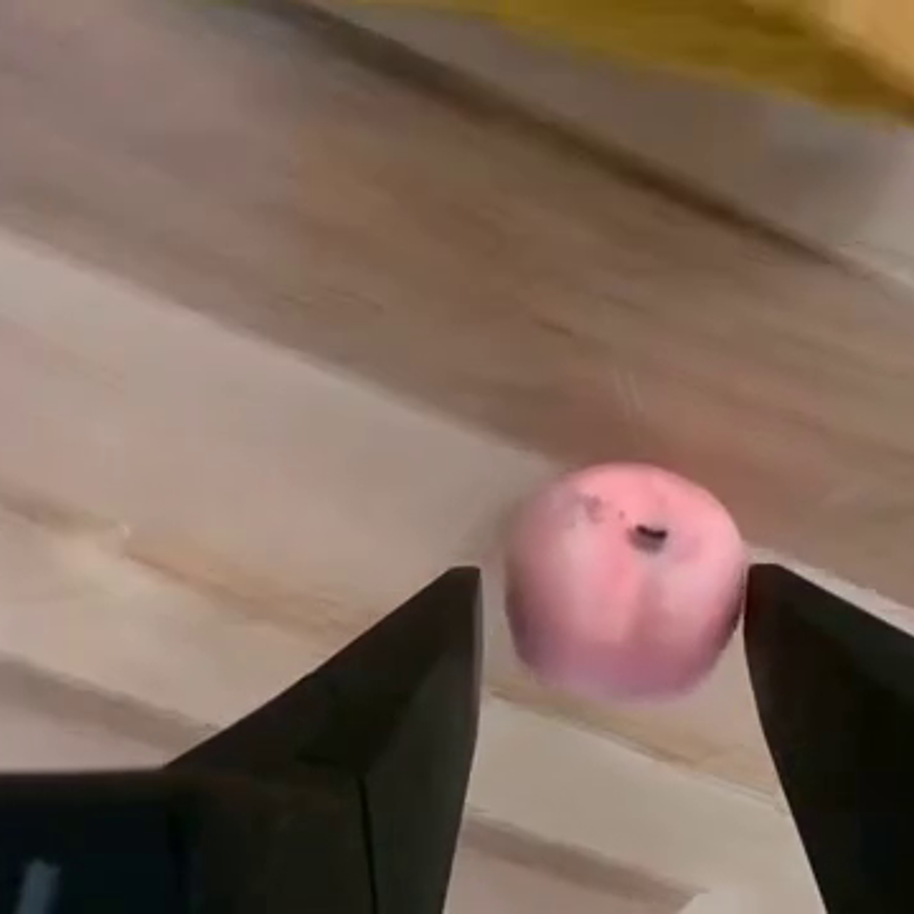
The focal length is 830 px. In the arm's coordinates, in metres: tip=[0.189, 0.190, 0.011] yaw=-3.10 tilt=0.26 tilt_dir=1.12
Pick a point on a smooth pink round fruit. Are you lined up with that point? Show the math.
Smooth pink round fruit: at (625, 582)
Where the gripper would land: (626, 600)
Gap right in the image: about -0.001 m
Gap up in the image: about 0.012 m
Image right, in the arm's axes = (cos(yaw), sin(yaw)) = (cos(-3.10), sin(-3.10)) = (-0.999, -0.042)
Image up, in the arm's axes = (-sin(yaw), cos(yaw)) = (0.042, -0.999)
Move = gap right * image right + gap up * image up = -0.001 * (-0.999, -0.042) + 0.012 * (0.042, -0.999) = (0.002, -0.012) m
Goal = tip + move = (0.189, 0.190) + (0.002, -0.012) = (0.191, 0.178) m
Length of the move = sqrt(0.002^2 + (-0.012)^2) = 0.012 m
Lined up (within 0.02 m)? 0.012 < 0.02, so yes
